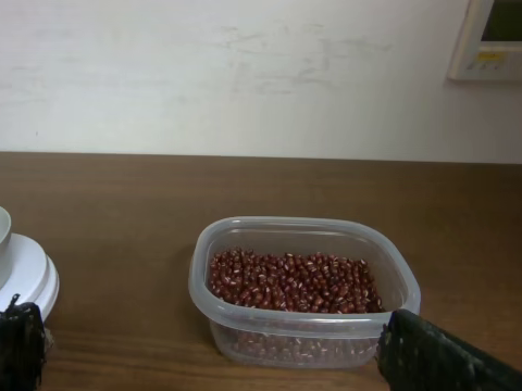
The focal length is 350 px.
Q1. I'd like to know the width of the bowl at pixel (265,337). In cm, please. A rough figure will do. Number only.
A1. 16

